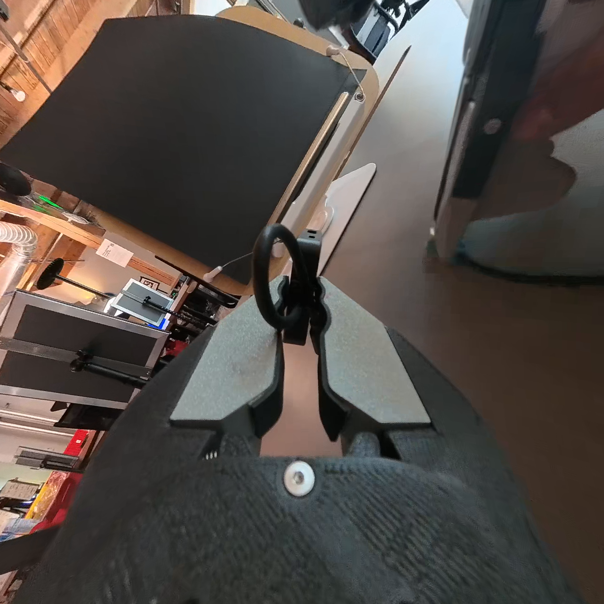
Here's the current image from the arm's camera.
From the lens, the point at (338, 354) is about 83 millimeters away.
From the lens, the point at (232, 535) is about 43 millimeters away.
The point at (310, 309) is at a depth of 127 millimeters.
